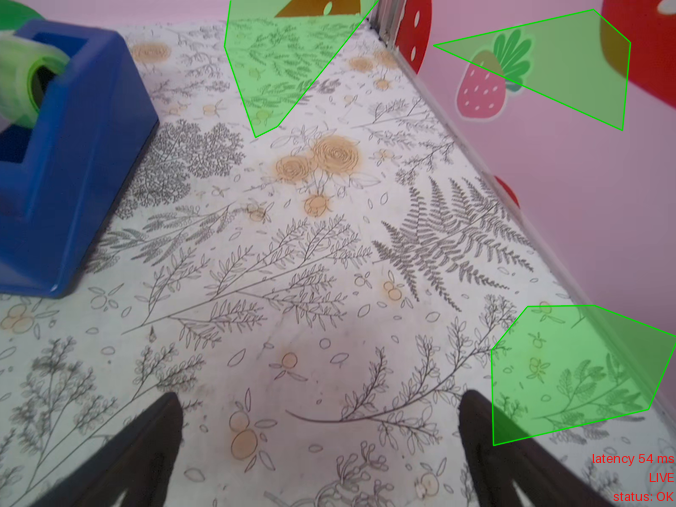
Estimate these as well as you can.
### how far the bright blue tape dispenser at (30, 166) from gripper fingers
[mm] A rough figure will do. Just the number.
175

